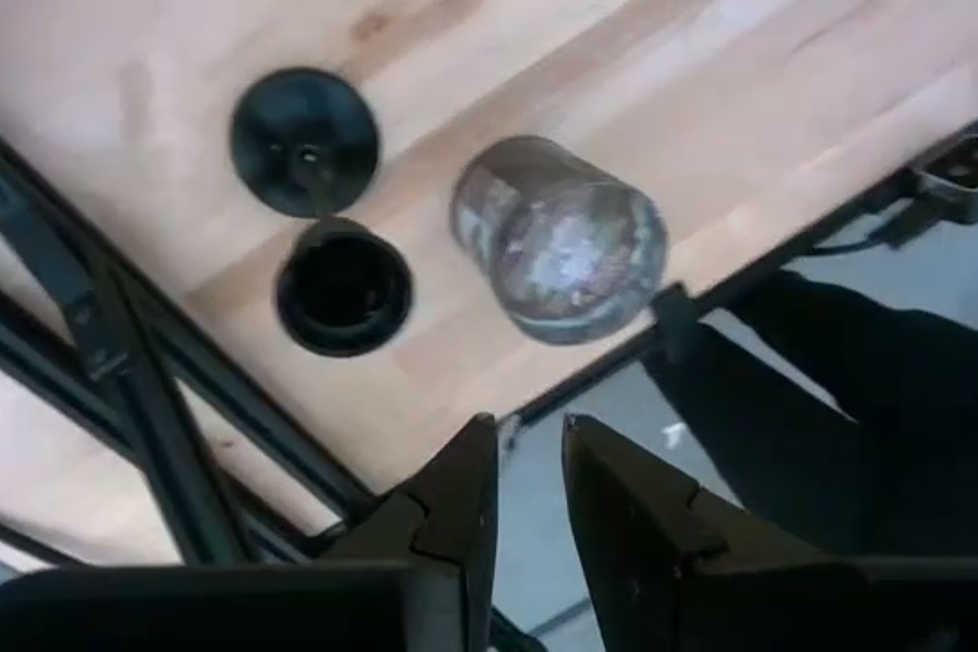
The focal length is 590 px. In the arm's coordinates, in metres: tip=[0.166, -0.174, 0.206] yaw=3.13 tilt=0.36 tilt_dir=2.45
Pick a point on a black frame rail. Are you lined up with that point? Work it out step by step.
Black frame rail: at (86, 310)
Where the gripper would land: (365, 139)
Offset right in the image ≈ -0.134 m
Offset up in the image ≈ -0.055 m
Image right, in the arm's axes = (cos(yaw), sin(yaw)) = (cos(3.13), sin(3.13)) = (-1.000, 0.012)
Image up, in the arm's axes = (-sin(yaw), cos(yaw)) = (-0.012, -1.000)
Move = offset right * image right + offset up * image up = -0.134 * (-1.000, 0.012) + (-0.055) * (-0.012, -1.000) = (0.135, 0.053) m
New position = tip + move = (0.166, -0.174) + (0.135, 0.053) = (0.301, -0.121) m
Distance to move = sqrt(0.135^2 + 0.053^2) = 0.145 m
Lined up (within 0.02 m)? 0.145 >= 0.02, so no
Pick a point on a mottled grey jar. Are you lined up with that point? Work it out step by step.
Mottled grey jar: at (560, 236)
Where the gripper would land: (365, 139)
Offset right in the image ≈ 0.066 m
Offset up in the image ≈ -0.024 m
Image right, in the arm's axes = (cos(yaw), sin(yaw)) = (cos(3.13), sin(3.13)) = (-1.000, 0.012)
Image up, in the arm's axes = (-sin(yaw), cos(yaw)) = (-0.012, -1.000)
Move = offset right * image right + offset up * image up = 0.066 * (-1.000, 0.012) + (-0.024) * (-0.012, -1.000) = (-0.066, 0.025) m
New position = tip + move = (0.166, -0.174) + (-0.066, 0.025) = (0.100, -0.149) m
Distance to move = sqrt((-0.066)^2 + 0.025^2) = 0.071 m
Lined up (within 0.02 m)? 0.071 >= 0.02, so no
